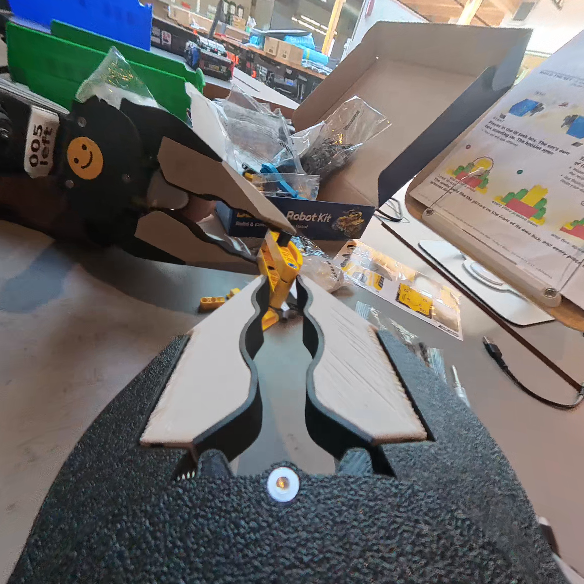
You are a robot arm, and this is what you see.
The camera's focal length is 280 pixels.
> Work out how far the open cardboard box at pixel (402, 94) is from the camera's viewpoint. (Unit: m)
Roughly 0.510 m.
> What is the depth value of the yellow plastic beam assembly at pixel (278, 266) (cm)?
Roughly 14.7 cm from the viewpoint.
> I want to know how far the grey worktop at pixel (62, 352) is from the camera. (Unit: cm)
Looks like 18.4 cm.
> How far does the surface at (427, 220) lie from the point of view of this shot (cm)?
45.2 cm or so.
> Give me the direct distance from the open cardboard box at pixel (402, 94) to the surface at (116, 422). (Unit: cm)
62.6 cm or so.
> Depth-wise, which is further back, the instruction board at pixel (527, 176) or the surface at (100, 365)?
The instruction board at pixel (527, 176) sits farther back.
